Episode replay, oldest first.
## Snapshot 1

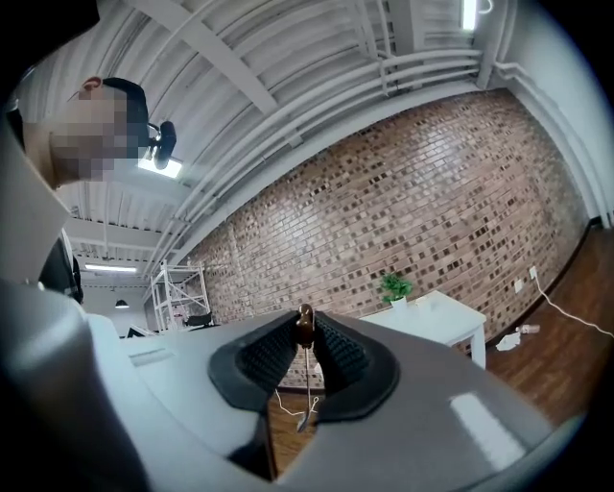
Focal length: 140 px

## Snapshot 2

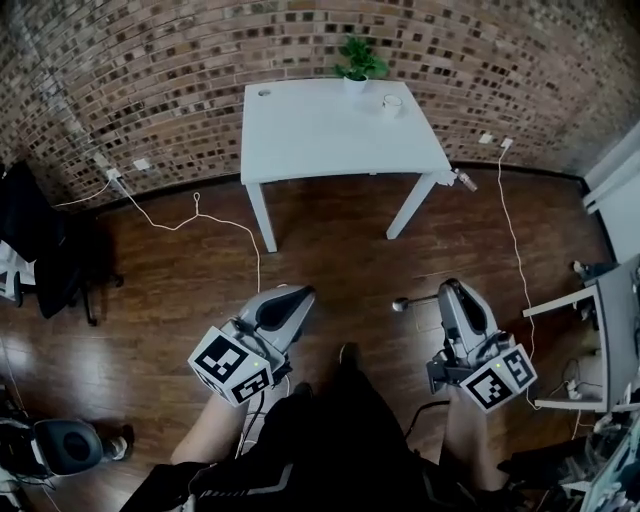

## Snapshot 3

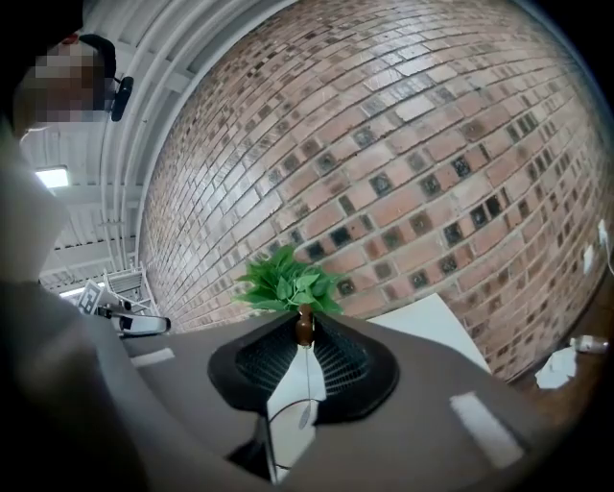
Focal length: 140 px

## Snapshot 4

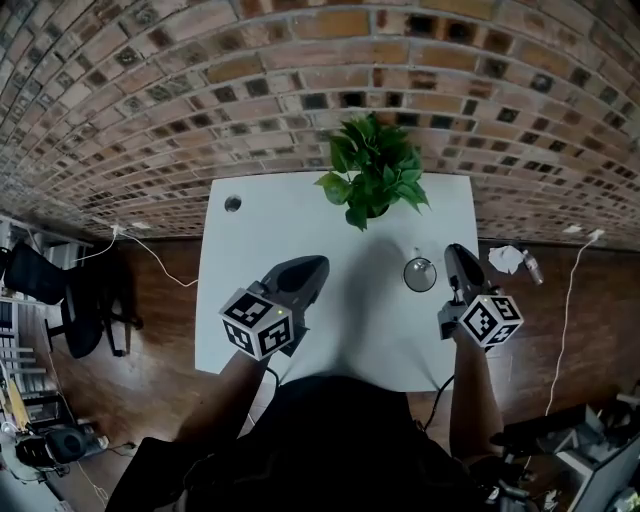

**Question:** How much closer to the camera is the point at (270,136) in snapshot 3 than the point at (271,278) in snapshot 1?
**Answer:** 1.08 metres

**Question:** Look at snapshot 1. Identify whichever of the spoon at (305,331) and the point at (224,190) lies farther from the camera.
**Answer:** the point at (224,190)

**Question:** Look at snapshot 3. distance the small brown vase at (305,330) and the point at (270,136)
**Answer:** 0.50 metres

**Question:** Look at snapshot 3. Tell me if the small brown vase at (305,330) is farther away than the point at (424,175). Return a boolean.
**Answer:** false

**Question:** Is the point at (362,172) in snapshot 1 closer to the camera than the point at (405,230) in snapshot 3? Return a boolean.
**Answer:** false

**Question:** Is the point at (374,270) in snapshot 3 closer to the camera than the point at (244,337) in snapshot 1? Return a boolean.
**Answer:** false

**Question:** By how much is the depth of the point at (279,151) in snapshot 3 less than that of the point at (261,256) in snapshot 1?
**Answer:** 1.18 metres

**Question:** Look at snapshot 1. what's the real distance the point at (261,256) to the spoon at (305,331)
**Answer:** 1.56 metres

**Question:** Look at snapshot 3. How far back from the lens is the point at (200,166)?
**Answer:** 0.54 metres

